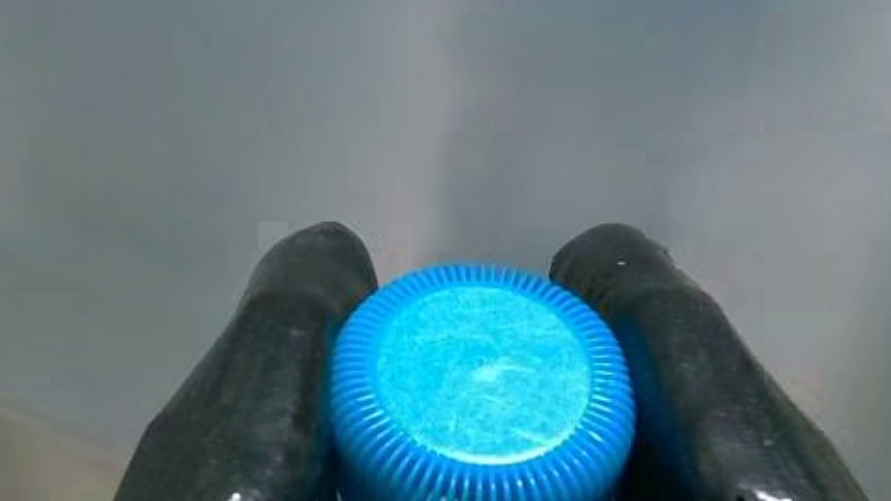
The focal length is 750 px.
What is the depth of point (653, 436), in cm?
6.7
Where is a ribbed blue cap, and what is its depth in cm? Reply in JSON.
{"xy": [484, 406], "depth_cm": 6.6}
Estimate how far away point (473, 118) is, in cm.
18.3
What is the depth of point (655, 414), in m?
0.067
